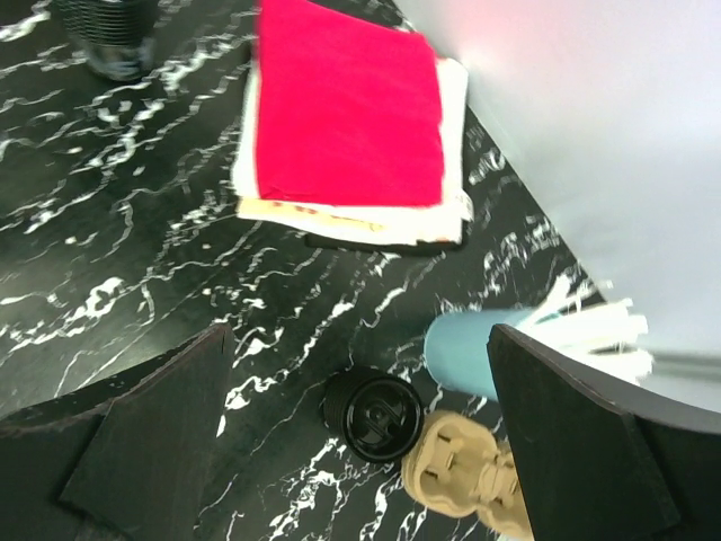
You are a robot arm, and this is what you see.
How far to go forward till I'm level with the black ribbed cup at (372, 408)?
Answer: 110mm
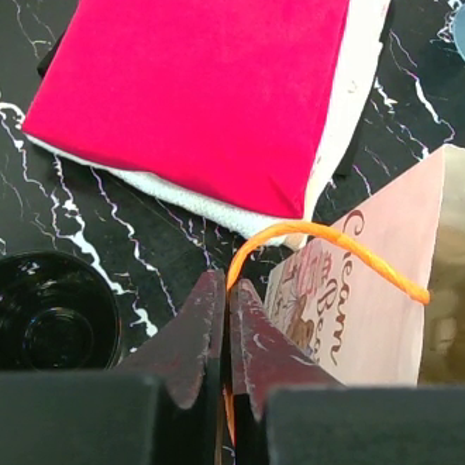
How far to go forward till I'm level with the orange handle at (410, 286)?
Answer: 34mm
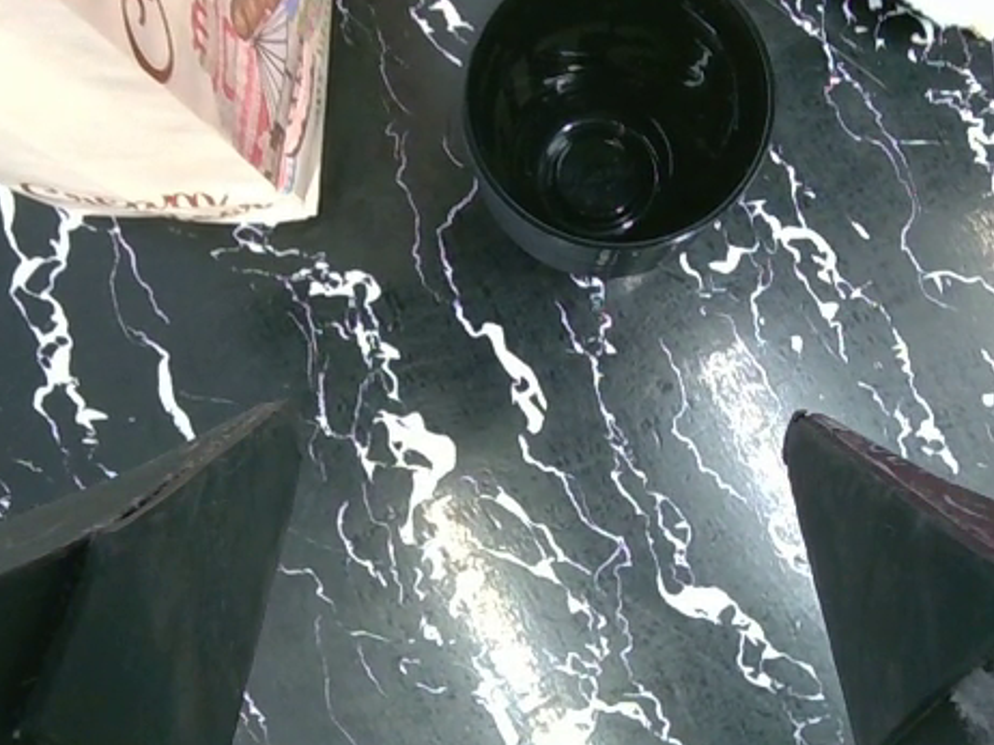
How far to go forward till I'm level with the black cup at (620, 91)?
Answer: 185mm
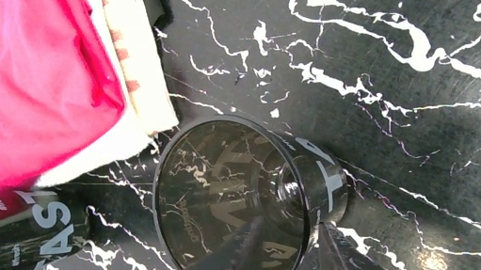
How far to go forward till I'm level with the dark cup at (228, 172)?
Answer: 64mm
